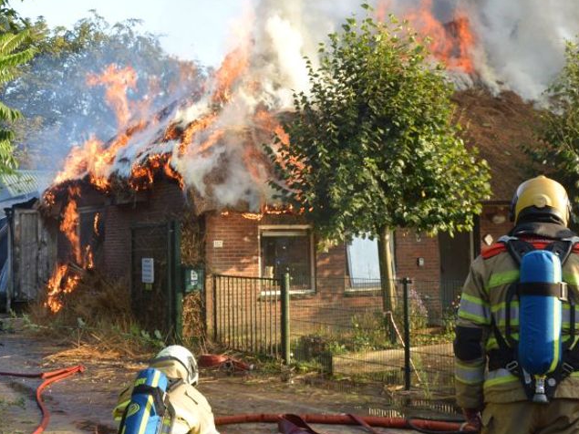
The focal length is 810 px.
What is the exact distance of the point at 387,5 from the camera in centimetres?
2453

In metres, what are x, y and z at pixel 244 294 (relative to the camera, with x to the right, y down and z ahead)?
(-0.71, 1.23, 12.94)

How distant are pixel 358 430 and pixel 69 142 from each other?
48.8 meters

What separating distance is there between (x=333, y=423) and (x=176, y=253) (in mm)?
6222

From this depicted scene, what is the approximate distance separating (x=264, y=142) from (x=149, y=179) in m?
2.43

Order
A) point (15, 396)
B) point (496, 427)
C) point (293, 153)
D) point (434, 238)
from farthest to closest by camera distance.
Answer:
point (434, 238) → point (293, 153) → point (15, 396) → point (496, 427)

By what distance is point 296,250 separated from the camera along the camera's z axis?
15.0 metres

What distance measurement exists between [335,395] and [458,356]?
6.19 m

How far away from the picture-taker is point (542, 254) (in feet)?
12.9

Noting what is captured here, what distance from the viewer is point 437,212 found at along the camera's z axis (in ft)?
39.2

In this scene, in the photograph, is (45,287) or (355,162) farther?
(45,287)

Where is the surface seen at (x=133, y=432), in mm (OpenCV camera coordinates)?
(-711, 984, 3676)

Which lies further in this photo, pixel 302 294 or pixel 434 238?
pixel 434 238

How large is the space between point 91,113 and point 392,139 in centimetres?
4452

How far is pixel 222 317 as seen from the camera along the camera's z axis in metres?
13.5

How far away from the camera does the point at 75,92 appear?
172 ft

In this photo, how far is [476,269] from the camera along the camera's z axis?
4194 millimetres

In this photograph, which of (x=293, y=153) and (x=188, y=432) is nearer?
(x=188, y=432)

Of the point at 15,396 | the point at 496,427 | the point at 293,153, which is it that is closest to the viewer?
the point at 496,427

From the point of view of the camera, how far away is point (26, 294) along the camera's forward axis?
1945 centimetres

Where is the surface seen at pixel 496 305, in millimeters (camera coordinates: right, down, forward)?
(1013, 437, 4078)

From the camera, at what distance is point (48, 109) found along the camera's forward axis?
51.7m

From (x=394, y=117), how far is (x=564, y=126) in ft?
14.9
